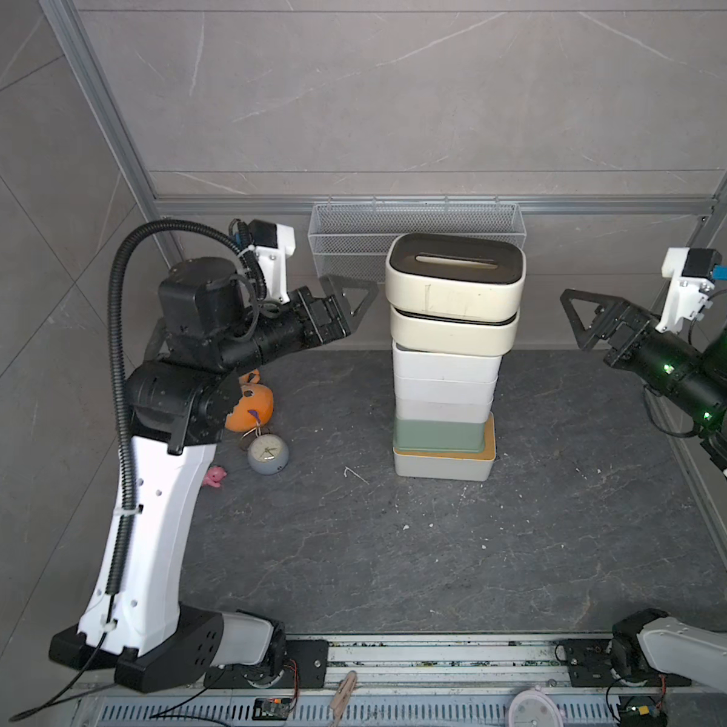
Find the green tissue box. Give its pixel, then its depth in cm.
(409, 434), 88.5 cm
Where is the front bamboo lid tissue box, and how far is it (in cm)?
(411, 391), 78.1 cm
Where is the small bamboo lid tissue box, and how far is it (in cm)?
(423, 410), 82.7 cm
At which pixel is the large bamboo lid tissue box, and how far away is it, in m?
(454, 466), 0.961 m
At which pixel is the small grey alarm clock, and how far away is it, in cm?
(268, 453), 96.9 cm
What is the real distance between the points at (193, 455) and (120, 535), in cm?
8.3
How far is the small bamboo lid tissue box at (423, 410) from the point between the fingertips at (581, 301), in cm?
36.6
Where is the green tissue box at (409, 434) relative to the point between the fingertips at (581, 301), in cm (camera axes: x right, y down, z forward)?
-21.6, 20.3, 33.1
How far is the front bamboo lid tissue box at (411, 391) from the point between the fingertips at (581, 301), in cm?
33.2
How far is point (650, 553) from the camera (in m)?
0.879
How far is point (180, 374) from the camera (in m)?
0.389
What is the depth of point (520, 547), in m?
0.885
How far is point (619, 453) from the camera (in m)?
1.021
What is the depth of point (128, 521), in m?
0.364
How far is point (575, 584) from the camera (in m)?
0.840
